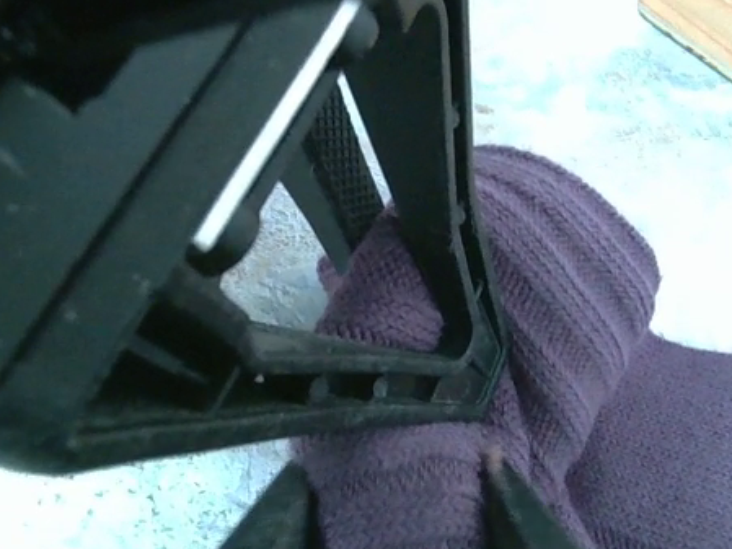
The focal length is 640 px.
Operator: Give the depth of pixel (542, 230) relative to the camera. Round it.
Robot: The depth is 4 inches.
Operator: Along the viewing direction, how far away is pixel (498, 118)? Round it.
Robot: Depth: 7 inches.
Operator: How far into the scene is pixel (411, 171), counting from the camera? Round it.
Robot: Estimated at 3 inches.
Operator: How far does the camera sit from pixel (579, 206)? Round it.
Robot: Pixel (579, 206) sits about 4 inches away.
